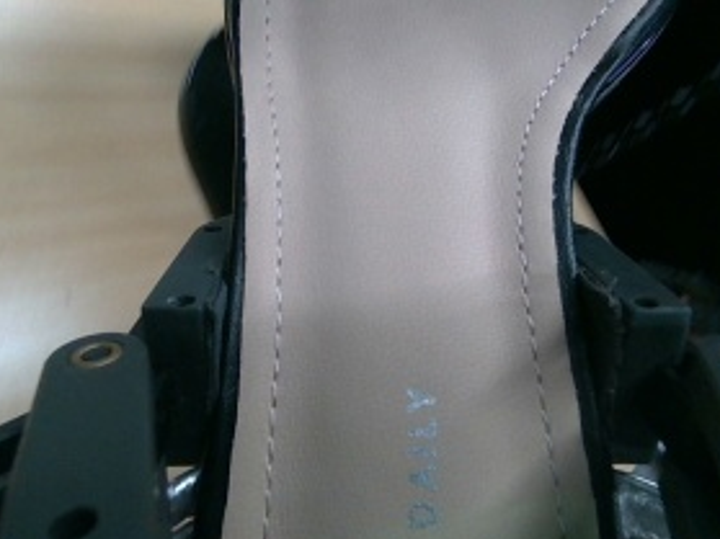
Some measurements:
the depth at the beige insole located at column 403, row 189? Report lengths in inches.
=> Approx. 3.8 in.
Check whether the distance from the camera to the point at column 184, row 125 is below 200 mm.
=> No.
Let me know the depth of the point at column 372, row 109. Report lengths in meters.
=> Approx. 0.099 m.
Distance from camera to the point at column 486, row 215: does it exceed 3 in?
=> Yes.
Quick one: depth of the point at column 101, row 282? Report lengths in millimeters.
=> Approx. 304 mm.
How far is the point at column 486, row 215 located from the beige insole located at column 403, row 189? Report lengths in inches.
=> Approx. 0.6 in.
